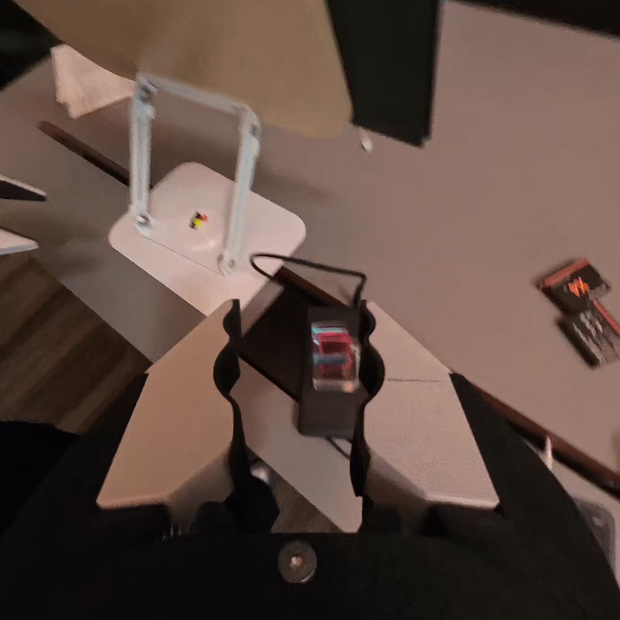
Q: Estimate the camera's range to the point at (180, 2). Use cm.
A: 21.7 centimetres.
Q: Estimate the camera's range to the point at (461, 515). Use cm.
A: 5.8 centimetres.
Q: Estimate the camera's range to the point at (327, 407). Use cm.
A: 29.7 centimetres.
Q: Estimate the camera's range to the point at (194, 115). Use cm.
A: 53.6 centimetres.
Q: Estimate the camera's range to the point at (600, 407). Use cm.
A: 30.1 centimetres.
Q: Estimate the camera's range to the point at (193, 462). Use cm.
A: 6.6 centimetres.
